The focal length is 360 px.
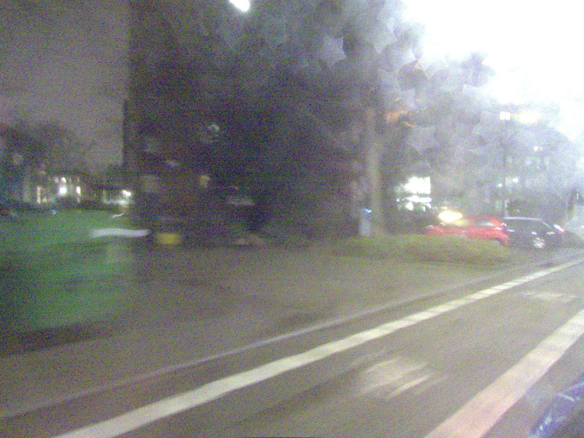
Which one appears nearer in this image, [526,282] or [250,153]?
[526,282]

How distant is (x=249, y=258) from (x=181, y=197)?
1170 centimetres

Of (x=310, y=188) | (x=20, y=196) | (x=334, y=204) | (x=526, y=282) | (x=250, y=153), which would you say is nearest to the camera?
(x=526, y=282)

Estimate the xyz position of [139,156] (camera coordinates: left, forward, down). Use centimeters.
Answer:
(1066, 2497, -419)

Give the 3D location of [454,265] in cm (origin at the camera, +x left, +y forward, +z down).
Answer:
(-469, 1069, 131)

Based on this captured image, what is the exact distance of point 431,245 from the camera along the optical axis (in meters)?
11.4

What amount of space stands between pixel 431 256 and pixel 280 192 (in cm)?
642

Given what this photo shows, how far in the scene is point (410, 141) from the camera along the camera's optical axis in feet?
117

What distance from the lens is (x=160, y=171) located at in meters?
20.9

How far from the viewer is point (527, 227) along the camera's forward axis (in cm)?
1779

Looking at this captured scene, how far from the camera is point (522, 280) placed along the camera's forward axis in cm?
884

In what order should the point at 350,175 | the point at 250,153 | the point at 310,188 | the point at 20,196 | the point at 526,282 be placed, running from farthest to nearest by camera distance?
the point at 20,196 > the point at 350,175 > the point at 310,188 > the point at 250,153 > the point at 526,282

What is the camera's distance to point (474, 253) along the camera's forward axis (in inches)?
428

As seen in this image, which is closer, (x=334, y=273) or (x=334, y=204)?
(x=334, y=273)

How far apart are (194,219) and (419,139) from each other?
2520 centimetres

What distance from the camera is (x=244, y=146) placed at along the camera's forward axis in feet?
50.4

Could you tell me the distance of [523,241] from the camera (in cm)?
1776

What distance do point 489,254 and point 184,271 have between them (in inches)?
339

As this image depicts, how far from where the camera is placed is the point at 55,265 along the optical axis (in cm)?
371

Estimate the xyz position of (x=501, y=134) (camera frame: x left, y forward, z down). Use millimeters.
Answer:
(-35595, 62883, -13795)

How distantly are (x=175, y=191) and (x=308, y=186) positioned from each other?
9215mm

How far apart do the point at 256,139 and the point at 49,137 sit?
68.9m

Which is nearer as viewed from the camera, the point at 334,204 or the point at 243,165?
the point at 243,165
